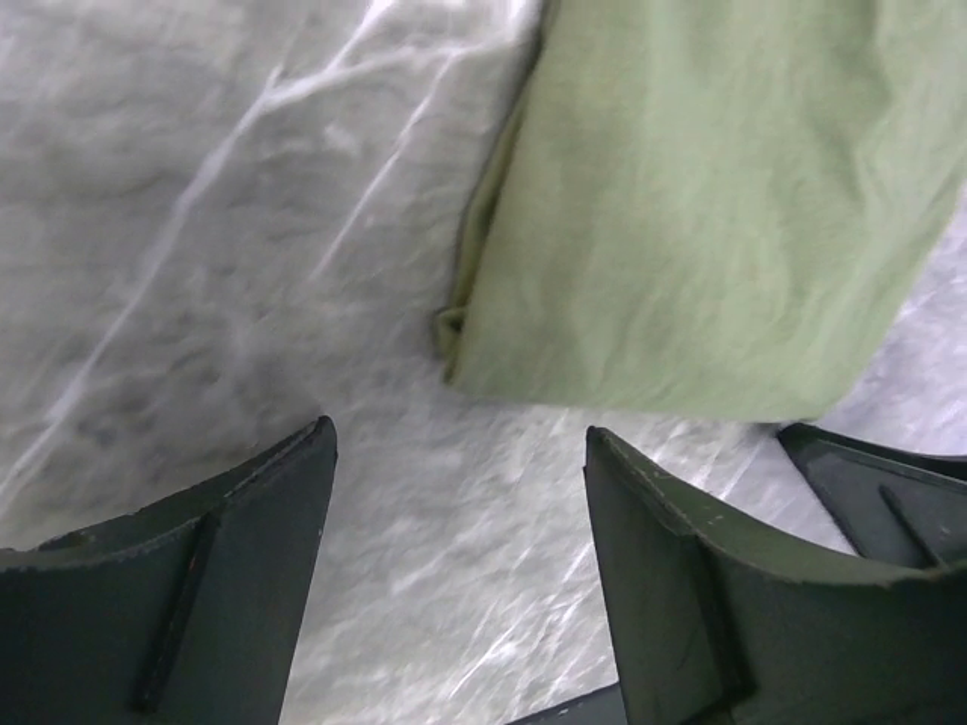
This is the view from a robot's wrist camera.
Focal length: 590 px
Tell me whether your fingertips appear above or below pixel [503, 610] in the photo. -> above
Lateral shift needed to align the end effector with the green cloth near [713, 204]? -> 73 millimeters right
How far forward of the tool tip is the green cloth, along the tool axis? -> 65 millimeters
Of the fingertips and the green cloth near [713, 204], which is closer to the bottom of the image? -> the fingertips
